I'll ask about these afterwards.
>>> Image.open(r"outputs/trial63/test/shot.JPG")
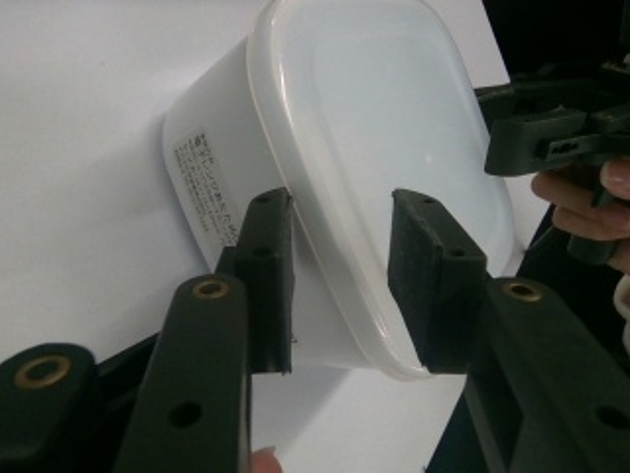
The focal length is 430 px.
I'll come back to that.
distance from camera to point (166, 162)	5.3 inches
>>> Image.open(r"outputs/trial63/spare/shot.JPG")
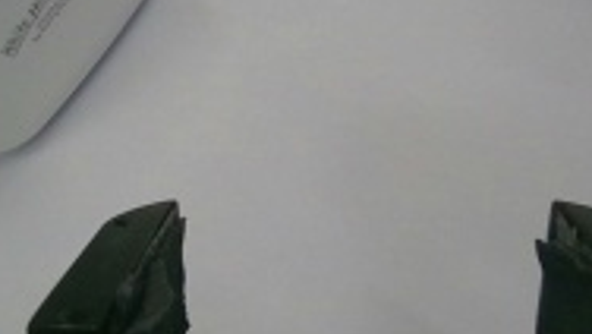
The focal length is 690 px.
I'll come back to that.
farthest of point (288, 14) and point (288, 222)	point (288, 14)
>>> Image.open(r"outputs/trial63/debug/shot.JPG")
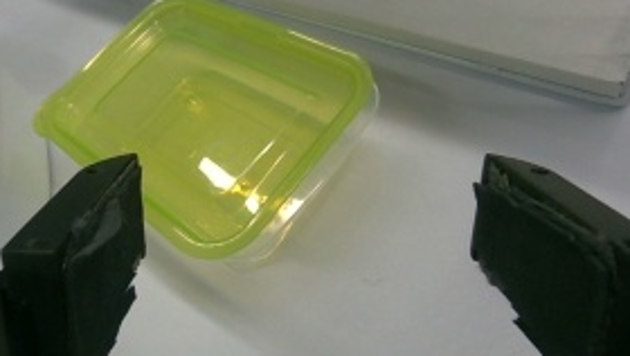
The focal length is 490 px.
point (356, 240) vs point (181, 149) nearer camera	point (356, 240)
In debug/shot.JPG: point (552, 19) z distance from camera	9.7 inches
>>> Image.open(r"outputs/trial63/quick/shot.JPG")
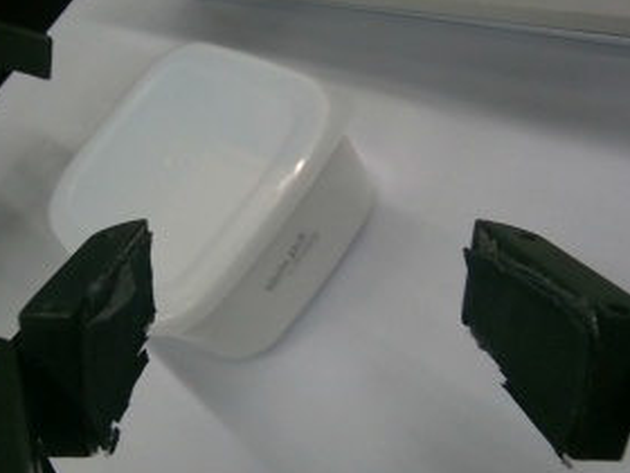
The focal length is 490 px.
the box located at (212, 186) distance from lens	7.1 inches
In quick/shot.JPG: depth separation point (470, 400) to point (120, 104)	2.2 inches
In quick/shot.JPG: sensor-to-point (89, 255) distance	3.1 inches
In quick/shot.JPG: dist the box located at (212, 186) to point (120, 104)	3.5 inches
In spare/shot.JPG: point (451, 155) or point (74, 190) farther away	point (74, 190)
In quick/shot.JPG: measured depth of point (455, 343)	7.3 inches
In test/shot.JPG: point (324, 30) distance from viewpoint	4.1 inches
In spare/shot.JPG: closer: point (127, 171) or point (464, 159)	point (464, 159)
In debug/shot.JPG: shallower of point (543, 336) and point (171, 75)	point (543, 336)
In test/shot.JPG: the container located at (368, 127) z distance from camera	4.9 inches
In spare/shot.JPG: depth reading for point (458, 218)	7.2 inches
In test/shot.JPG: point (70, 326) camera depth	4.4 inches
